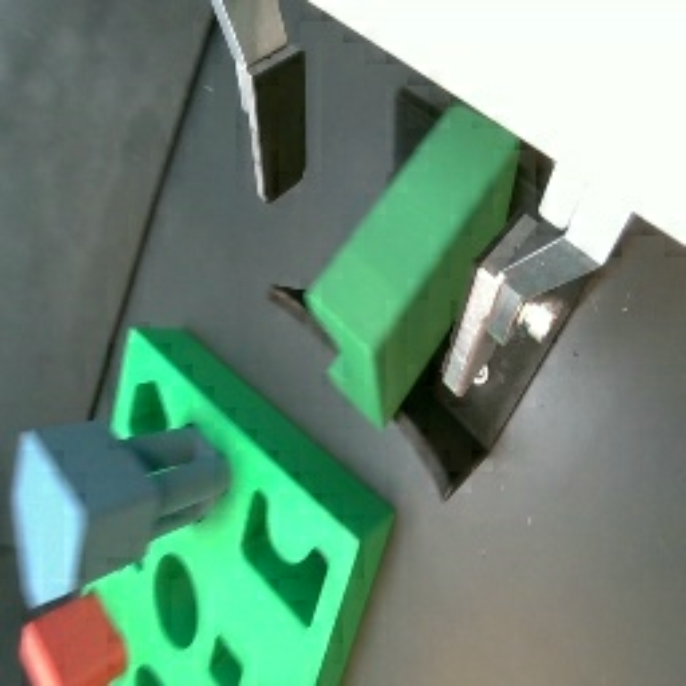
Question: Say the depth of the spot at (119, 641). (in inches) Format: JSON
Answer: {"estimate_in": 13.5}

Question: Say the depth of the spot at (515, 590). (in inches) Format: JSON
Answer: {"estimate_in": 9.1}

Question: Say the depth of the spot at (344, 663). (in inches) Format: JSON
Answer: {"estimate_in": 11.1}

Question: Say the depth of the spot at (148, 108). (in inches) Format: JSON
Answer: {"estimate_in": 14.2}

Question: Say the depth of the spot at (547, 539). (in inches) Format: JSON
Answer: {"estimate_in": 8.7}

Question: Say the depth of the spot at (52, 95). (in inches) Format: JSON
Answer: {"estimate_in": 13.6}

